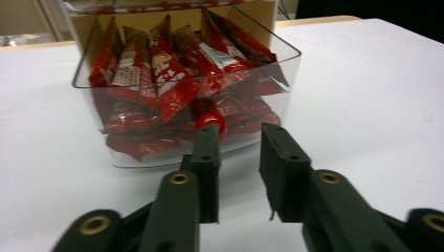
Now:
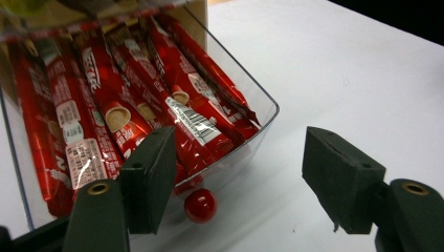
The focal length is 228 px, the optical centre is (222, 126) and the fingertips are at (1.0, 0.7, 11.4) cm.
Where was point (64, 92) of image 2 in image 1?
[131, 48]
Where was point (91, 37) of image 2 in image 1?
[161, 24]
